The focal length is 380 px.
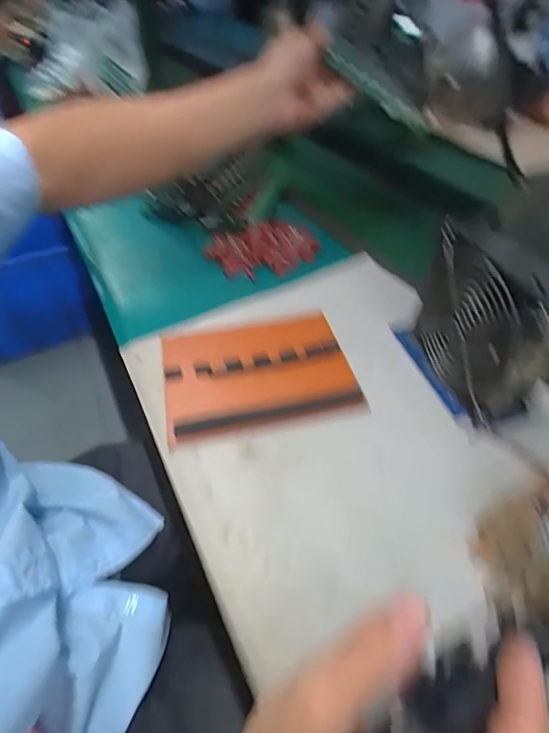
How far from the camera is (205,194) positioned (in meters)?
0.512

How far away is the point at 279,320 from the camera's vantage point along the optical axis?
16.30 inches

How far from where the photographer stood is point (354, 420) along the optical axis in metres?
0.333

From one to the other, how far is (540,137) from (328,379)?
93.8 cm

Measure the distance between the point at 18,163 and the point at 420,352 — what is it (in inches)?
15.56

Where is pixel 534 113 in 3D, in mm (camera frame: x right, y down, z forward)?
(626, -607, 924)

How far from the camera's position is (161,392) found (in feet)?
1.112

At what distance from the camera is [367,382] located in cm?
37.5

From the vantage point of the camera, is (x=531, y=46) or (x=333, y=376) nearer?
(x=333, y=376)

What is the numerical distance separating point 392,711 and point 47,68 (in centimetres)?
128.4

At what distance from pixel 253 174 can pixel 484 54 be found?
75.0cm

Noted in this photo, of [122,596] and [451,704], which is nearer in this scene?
[451,704]

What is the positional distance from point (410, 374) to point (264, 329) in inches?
5.96

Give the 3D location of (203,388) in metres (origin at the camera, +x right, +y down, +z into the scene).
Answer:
(-0.064, 0.020, 0.350)

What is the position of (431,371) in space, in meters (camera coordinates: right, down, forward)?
(0.146, 0.005, 0.358)

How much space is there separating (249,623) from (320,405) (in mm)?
168

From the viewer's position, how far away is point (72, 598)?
0.373 metres

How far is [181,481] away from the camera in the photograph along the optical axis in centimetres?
29.3

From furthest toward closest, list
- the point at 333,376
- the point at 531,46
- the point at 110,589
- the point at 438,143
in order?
the point at 531,46 > the point at 438,143 > the point at 110,589 > the point at 333,376

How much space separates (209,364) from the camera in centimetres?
36.5

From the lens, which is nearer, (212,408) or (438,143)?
(212,408)

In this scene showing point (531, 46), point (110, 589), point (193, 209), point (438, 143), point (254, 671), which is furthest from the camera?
point (531, 46)

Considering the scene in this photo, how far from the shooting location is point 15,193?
0.326 meters
